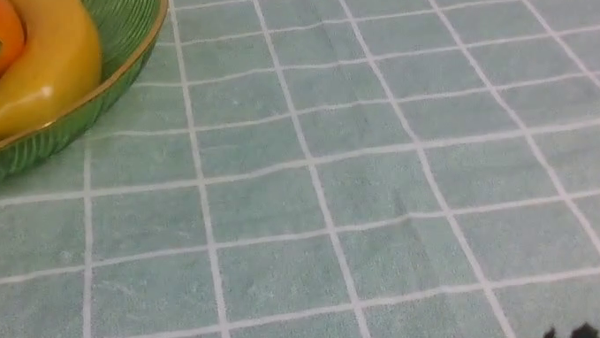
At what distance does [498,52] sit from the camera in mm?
405

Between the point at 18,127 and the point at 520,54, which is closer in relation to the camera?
the point at 18,127

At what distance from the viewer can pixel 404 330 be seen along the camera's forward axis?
10.73 inches

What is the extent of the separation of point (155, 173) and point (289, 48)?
11.4 centimetres

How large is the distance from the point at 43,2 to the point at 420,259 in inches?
8.19

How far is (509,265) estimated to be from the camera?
11.58 inches

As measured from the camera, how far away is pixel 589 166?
1.099ft

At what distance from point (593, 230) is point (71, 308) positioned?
0.195 meters

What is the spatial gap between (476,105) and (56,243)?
19.4cm

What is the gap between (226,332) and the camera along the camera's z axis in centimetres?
27.4

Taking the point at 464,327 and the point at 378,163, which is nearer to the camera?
the point at 464,327

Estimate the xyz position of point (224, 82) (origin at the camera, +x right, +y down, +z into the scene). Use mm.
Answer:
(-37, -42, 395)

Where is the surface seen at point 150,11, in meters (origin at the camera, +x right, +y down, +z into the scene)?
(-0.071, -0.075, 0.380)

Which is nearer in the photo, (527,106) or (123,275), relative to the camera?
(123,275)

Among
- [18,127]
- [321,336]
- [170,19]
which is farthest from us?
[170,19]

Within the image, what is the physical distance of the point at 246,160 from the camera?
34.6 cm

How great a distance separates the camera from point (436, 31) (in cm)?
42.3

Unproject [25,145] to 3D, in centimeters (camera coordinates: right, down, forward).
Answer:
(-10.8, -0.9, 31.1)

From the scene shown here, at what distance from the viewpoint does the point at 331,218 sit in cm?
31.6

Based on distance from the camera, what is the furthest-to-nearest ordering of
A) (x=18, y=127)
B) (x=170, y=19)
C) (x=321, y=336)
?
(x=170, y=19) → (x=18, y=127) → (x=321, y=336)

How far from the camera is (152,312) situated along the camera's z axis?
28.2 cm

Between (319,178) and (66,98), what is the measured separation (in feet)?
0.377

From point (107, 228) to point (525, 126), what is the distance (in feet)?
0.605
